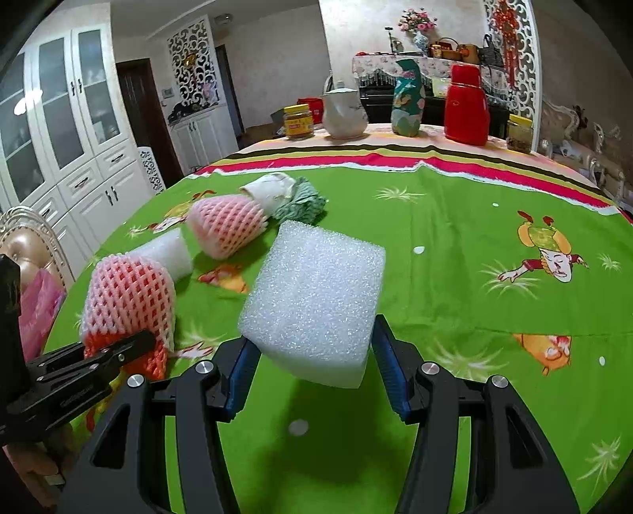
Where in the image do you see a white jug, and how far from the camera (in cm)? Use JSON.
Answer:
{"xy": [343, 115], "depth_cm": 55.2}

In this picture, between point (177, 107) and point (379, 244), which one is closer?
point (379, 244)

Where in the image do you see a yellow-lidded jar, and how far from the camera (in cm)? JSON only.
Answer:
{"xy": [299, 121], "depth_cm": 64.7}

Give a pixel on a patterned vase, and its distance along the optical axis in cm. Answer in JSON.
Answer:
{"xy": [407, 99], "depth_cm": 52.7}

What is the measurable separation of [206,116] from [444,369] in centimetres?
343.7

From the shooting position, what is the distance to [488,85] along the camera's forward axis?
1439mm

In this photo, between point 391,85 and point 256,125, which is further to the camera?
point 256,125

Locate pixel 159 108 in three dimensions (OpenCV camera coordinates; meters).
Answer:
(-2.144, -2.064, 2.269)

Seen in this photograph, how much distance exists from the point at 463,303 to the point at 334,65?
272.8cm

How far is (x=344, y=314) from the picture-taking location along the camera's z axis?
0.09 m

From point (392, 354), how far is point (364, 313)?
0.80 inches

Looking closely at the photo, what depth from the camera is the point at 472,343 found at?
0.15 meters

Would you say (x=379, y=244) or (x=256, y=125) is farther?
(x=256, y=125)

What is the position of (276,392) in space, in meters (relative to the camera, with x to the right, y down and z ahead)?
(-0.029, 0.091, 0.150)

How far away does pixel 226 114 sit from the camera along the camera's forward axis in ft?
8.89

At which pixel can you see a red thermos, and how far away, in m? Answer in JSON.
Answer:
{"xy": [467, 106], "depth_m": 0.464}

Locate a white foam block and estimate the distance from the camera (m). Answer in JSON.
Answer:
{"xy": [317, 308], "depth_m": 0.095}

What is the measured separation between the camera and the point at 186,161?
293.8cm

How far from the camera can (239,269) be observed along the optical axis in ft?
0.84

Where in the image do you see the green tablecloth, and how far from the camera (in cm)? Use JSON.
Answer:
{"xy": [455, 277], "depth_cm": 20.2}

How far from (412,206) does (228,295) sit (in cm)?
25.1

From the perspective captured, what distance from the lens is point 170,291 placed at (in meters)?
0.18

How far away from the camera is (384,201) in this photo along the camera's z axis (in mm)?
324
